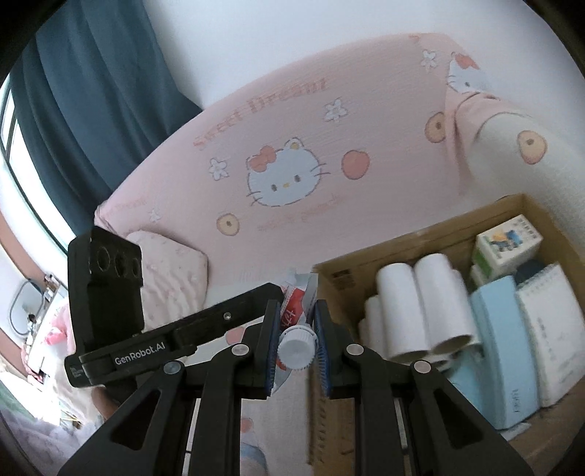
At which pixel can you see any paper rolls, and how far away, in m?
(x=417, y=306), 0.183 metres

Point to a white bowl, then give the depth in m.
Not visible

What's the depth to point (x=210, y=274) (m)? Number only.
0.626

